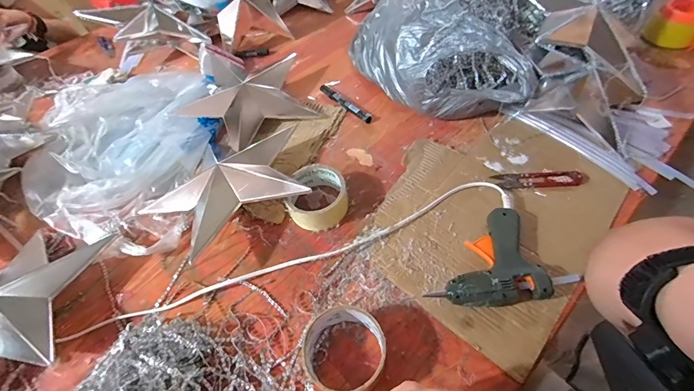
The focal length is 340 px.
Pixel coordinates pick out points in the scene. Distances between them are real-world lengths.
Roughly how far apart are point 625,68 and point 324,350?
527mm

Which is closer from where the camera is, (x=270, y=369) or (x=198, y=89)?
(x=270, y=369)

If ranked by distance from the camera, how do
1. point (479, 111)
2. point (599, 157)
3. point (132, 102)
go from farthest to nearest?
1. point (132, 102)
2. point (479, 111)
3. point (599, 157)

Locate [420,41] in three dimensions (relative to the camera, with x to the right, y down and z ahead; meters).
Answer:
(0.107, -0.225, 0.493)

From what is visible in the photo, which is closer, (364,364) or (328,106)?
(364,364)

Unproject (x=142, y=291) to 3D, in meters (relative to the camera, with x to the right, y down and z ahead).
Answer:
(-0.271, 0.128, 0.449)

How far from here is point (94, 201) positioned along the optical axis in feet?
1.721

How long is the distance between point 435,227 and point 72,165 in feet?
1.644

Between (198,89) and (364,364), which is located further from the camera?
(198,89)

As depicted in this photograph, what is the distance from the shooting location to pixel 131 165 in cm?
54.0

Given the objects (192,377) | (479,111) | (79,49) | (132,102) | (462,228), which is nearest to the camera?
(192,377)

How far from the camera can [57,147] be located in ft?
1.953

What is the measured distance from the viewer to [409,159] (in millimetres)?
527

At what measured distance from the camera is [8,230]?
0.536 meters

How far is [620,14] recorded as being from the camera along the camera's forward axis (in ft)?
1.872

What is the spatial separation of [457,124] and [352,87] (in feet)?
0.726

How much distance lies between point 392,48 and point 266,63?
1.103 ft

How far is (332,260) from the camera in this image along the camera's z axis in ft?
1.433

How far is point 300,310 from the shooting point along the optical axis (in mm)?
406

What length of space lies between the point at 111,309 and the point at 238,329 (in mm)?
183

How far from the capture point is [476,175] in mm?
491

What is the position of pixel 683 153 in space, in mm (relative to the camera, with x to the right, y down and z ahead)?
(1610, -203, 1616)

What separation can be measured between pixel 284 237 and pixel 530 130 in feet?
1.366
